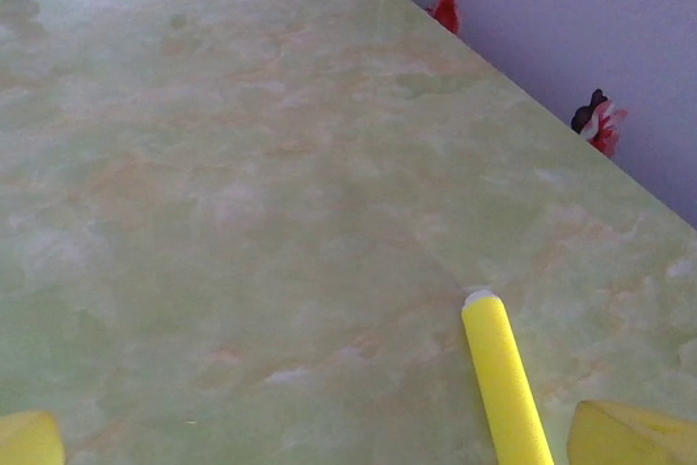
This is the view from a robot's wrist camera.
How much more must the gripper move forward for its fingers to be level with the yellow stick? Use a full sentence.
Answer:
Projected onto the approach axis, the distance from the fingertips to the yellow stick comes to 0.05 m.
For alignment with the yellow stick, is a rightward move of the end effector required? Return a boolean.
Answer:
true
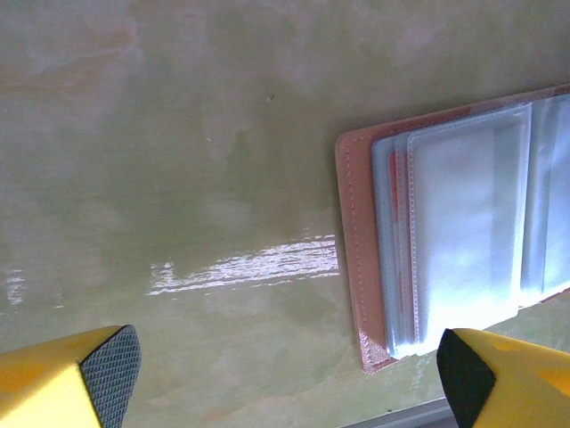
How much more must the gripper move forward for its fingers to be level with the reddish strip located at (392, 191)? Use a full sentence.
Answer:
Projected onto the approach axis, the distance from the fingertips to the reddish strip located at (392, 191) comes to 0.05 m.
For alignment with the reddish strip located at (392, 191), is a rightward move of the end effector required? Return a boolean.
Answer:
true
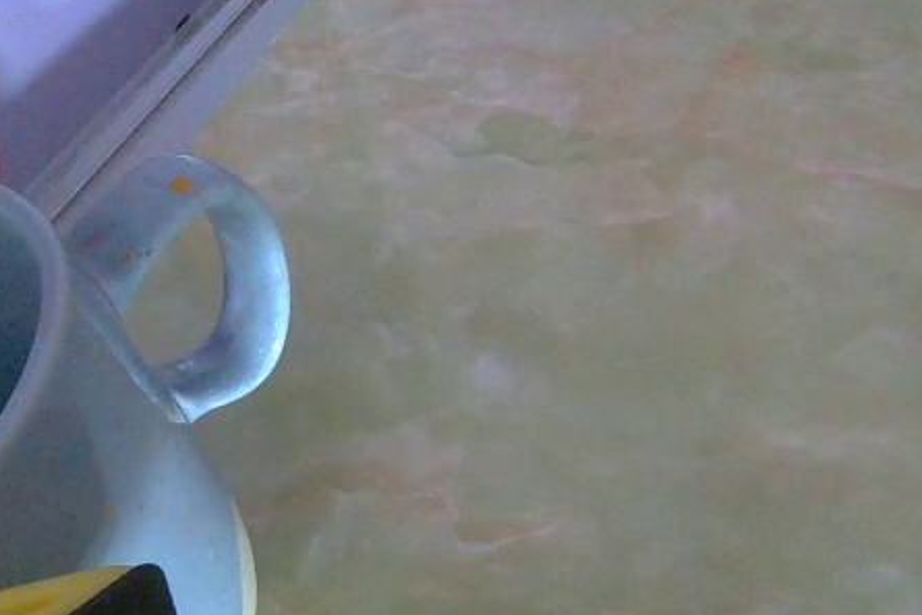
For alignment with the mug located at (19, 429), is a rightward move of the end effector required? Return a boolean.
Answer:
false
